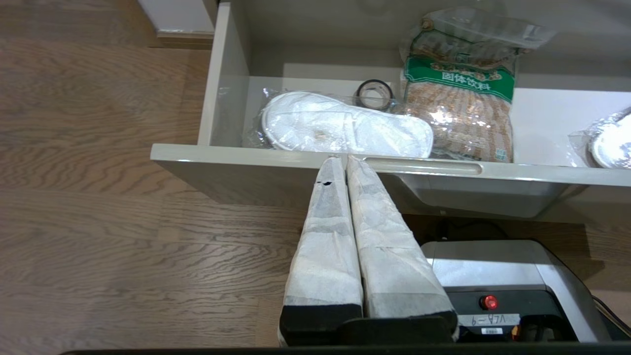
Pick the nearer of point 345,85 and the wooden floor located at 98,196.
Point 345,85 sits closer.
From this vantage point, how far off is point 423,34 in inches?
20.1 inches or so.
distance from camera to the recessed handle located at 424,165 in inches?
It's roughly 13.2 inches from the lens.
